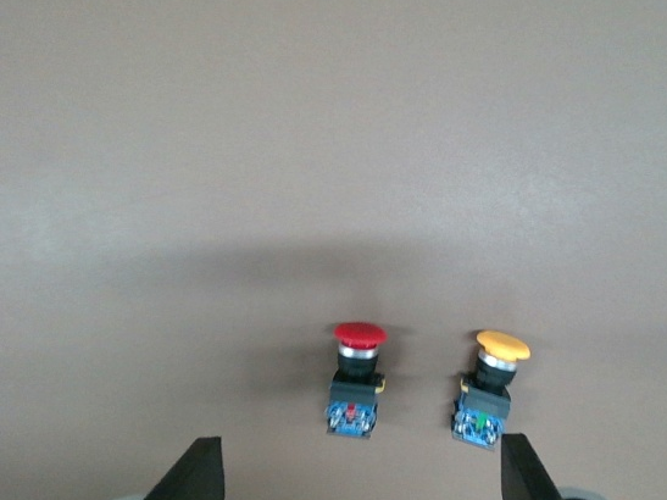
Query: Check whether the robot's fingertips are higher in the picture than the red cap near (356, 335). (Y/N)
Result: N
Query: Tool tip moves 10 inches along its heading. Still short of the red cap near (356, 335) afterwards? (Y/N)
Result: N
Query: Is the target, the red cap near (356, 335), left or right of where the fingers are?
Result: left
